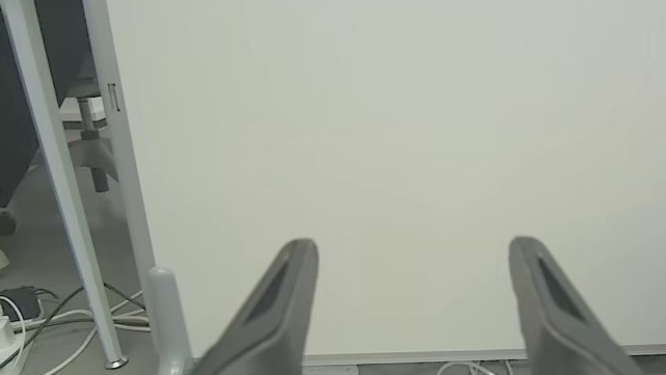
estimated depth of the spot at x=68, y=193: 36.5 inches.
depth offset the spot at x=72, y=296 relative to the spot at x=463, y=206: 20.6 inches.
measured distance the spot at x=463, y=206 to the spot at x=68, y=193: 25.8 inches.
